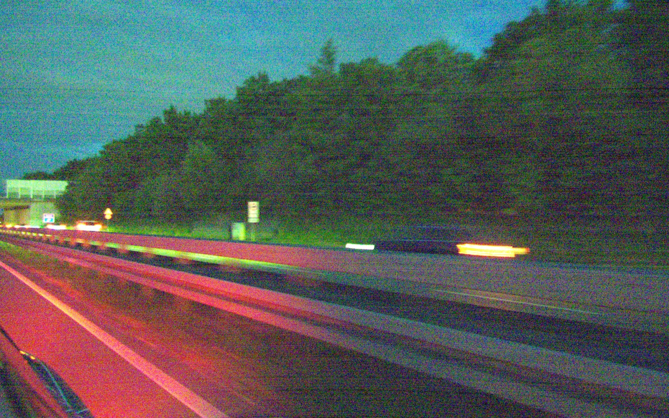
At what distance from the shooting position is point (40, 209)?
74.4m

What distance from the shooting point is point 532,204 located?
16856 mm

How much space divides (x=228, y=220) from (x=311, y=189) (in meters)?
11.5

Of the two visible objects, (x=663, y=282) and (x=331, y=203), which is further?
(x=331, y=203)

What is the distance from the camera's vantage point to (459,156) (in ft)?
65.5

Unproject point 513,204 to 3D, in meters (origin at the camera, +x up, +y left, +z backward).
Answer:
(0.14, -9.25, -17.46)

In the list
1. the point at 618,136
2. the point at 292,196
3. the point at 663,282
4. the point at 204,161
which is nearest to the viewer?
the point at 663,282

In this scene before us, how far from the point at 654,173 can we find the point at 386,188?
12765 mm

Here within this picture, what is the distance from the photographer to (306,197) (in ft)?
93.2

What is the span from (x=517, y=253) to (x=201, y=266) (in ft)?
30.0

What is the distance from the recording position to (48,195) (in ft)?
244

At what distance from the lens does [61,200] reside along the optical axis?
61367 millimetres

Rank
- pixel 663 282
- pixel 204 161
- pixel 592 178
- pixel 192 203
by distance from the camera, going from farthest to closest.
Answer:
pixel 192 203 > pixel 204 161 > pixel 592 178 > pixel 663 282

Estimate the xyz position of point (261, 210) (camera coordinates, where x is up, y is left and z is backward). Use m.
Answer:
(-0.22, 6.70, -34.20)

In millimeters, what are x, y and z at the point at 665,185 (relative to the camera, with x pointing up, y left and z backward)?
(895, -13770, -14252)

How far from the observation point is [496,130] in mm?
17441

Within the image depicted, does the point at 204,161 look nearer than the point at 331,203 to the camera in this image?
No

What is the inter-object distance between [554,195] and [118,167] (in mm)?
61174

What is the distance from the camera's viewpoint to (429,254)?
9.43 meters

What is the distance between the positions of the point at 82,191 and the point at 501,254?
198ft

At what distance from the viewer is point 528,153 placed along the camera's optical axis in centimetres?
1763

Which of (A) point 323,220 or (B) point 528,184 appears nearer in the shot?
(B) point 528,184

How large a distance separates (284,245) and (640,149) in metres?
20.2
